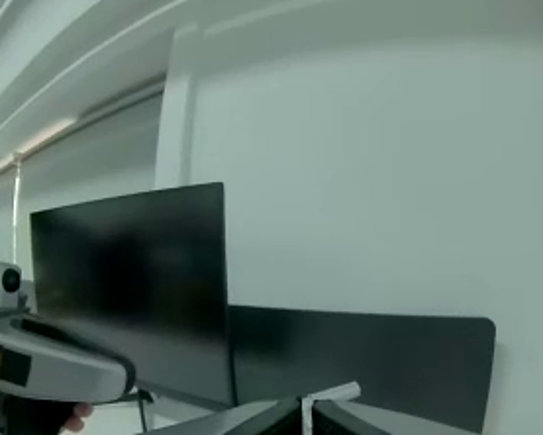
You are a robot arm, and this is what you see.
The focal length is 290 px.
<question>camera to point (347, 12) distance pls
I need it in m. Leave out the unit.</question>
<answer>0.593</answer>
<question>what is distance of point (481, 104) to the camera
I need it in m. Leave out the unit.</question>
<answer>0.453</answer>
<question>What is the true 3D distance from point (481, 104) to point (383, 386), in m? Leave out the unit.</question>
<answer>0.540</answer>
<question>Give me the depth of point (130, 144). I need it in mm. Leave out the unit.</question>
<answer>1101</answer>
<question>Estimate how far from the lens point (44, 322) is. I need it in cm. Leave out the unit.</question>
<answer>18.9</answer>
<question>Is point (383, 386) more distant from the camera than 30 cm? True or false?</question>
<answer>True.</answer>
